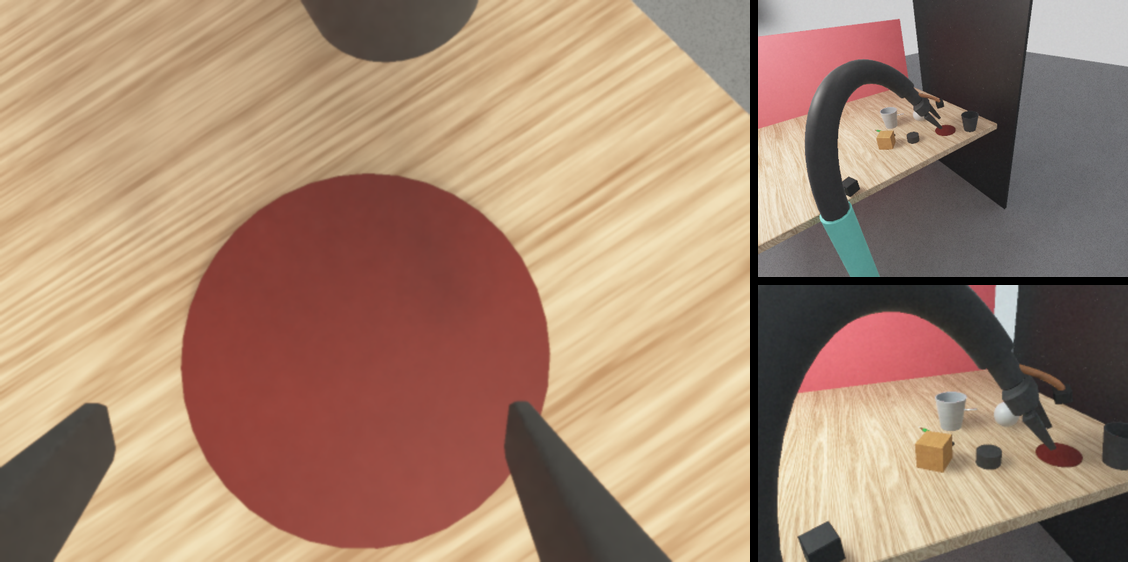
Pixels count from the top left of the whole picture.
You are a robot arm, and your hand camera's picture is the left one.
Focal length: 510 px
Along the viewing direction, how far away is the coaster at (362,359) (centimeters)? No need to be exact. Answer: 13 cm
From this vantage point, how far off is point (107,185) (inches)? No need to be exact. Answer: 6 in
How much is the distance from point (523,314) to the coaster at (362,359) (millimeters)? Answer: 42 mm
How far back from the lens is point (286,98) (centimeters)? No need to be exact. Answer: 16 cm
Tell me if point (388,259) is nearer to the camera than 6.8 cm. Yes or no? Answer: no
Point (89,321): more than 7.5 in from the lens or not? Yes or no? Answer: no
